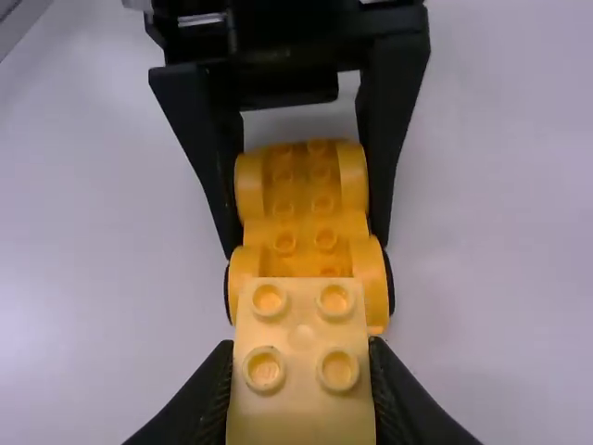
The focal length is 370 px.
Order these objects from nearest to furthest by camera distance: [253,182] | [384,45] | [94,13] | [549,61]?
[384,45] < [253,182] < [549,61] < [94,13]

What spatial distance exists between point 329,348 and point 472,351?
8.4 cm

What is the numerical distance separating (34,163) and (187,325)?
0.150 meters

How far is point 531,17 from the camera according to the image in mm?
247

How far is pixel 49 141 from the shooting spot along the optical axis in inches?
8.86

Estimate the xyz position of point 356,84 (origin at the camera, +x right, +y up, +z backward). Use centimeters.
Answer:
(3.6, 8.8, -22.4)

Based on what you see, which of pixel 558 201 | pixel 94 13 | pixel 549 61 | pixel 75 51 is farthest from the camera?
pixel 94 13

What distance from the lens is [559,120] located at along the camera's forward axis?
7.71 inches

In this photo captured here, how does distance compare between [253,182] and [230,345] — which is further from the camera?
[253,182]

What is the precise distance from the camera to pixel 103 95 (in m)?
0.244

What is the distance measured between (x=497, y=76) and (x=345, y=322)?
204 millimetres

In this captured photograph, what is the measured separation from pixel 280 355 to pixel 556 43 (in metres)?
0.268

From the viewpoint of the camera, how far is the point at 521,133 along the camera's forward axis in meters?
0.193

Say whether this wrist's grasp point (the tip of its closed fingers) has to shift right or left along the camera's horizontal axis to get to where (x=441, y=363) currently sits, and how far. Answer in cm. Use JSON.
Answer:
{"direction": "right", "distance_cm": 5.4}

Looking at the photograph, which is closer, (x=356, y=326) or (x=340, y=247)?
(x=356, y=326)

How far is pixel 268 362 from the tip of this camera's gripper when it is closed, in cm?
1.4

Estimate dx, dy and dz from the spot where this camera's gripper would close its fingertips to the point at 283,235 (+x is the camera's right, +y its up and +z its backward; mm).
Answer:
(-6, 32, -46)

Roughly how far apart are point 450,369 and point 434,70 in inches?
7.02

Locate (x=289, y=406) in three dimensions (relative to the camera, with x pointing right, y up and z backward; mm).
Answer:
(-2, -39, -78)

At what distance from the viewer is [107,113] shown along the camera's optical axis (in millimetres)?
234

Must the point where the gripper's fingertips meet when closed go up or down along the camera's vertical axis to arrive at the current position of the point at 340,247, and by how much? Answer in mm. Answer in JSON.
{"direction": "up", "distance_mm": 27}

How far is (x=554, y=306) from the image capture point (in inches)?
5.70

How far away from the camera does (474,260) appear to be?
158 millimetres

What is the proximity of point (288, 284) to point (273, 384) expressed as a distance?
0.025 metres

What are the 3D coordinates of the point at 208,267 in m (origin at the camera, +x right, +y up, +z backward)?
(-0.042, -0.019, -0.168)

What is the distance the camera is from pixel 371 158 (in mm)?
137

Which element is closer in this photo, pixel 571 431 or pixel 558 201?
pixel 571 431
